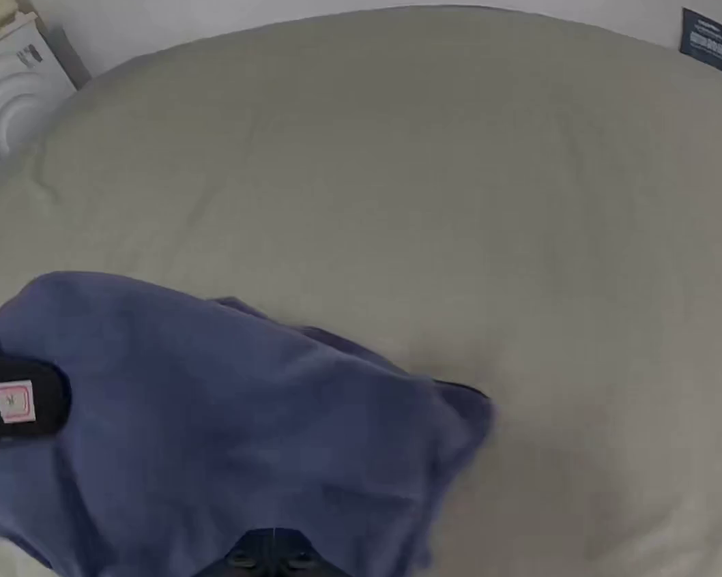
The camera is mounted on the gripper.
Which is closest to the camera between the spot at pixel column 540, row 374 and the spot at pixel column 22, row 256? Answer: The spot at pixel column 540, row 374.
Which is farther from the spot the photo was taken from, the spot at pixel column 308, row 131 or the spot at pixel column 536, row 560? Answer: The spot at pixel column 308, row 131.
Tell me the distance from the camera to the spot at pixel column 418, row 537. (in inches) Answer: 5.8 inches.
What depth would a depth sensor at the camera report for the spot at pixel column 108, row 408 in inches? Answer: 5.8 inches.
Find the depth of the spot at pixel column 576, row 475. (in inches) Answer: 6.2 inches.
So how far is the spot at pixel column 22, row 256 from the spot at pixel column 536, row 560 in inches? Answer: 21.7 inches.
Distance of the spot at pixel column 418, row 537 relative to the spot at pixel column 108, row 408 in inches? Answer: 6.2 inches.
